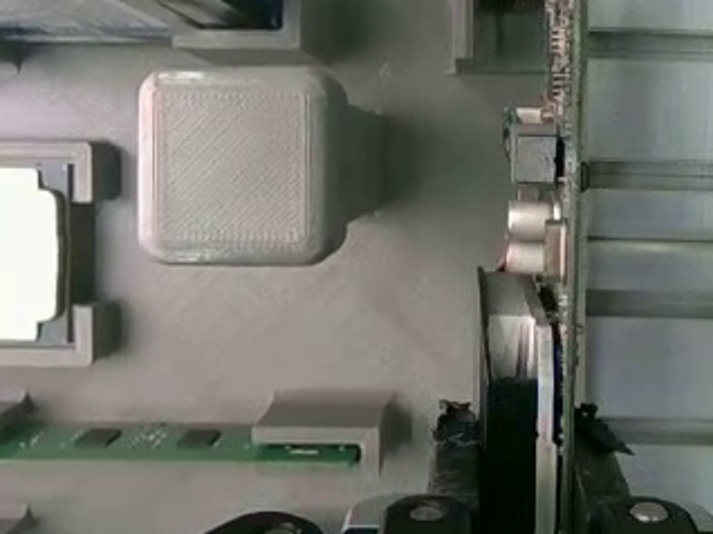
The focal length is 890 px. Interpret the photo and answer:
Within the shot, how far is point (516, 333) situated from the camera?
0.138m

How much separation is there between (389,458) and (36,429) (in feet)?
0.341

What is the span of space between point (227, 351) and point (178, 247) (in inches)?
5.96

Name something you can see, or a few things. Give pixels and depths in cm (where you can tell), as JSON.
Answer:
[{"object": "gpu", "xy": [532, 189]}, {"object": "grey holder", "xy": [395, 344], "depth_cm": 27.3}]

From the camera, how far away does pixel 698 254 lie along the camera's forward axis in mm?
263

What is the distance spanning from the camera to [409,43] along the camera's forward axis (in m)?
0.261

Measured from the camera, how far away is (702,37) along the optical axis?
25.4 cm

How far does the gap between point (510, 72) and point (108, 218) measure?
129 millimetres

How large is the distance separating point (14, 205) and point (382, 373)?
117 mm

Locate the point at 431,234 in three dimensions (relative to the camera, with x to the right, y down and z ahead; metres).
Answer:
(0.023, -0.010, 0.268)

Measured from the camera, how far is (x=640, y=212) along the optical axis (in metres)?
0.264

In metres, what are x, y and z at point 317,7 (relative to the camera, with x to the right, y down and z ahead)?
(-0.011, -0.071, 0.241)

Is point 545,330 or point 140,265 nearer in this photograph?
point 545,330

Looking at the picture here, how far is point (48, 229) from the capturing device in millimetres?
265

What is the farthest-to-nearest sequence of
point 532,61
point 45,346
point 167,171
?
1. point 45,346
2. point 532,61
3. point 167,171

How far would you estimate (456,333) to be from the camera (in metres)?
0.271

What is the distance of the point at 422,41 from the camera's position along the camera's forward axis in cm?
26.1

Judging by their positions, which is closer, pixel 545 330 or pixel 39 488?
pixel 545 330
